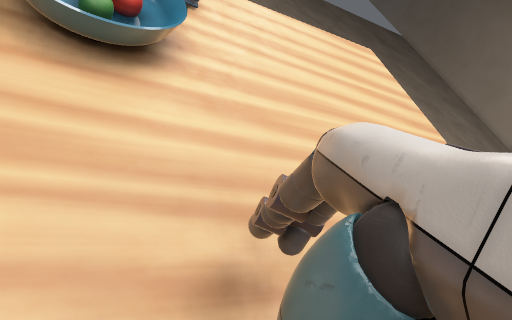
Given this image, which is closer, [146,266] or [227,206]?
[146,266]

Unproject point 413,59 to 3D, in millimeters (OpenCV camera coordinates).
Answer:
(1824, -1164, 4294)

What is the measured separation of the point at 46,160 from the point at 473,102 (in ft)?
14.858

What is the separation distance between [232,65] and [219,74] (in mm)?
39

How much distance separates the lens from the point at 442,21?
14.514 feet

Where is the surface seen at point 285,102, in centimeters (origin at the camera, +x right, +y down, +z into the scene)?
(3.8, -7.5, 48.3)

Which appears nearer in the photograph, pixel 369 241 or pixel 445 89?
pixel 369 241

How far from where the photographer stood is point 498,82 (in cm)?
379.8

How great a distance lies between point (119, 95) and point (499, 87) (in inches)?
172.25

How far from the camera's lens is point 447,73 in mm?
4289

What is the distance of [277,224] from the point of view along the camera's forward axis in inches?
8.72

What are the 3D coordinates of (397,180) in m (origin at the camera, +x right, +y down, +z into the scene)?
(0.037, 0.005, 0.098)

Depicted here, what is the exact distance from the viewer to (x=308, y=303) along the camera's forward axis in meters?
0.099

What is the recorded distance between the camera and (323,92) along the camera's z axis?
1.842 ft

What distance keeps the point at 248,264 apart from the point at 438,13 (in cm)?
509.7

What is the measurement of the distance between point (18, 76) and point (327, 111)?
36.9 cm

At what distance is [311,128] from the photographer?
1.537 feet

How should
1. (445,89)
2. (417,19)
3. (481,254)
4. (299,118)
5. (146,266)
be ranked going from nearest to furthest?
1. (481,254)
2. (146,266)
3. (299,118)
4. (445,89)
5. (417,19)

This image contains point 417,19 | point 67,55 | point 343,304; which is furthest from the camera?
point 417,19

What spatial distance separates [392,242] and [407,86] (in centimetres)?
370.2

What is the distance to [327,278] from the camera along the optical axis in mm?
96

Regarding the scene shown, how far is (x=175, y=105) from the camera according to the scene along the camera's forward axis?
369 millimetres

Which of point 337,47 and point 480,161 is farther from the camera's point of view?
point 337,47
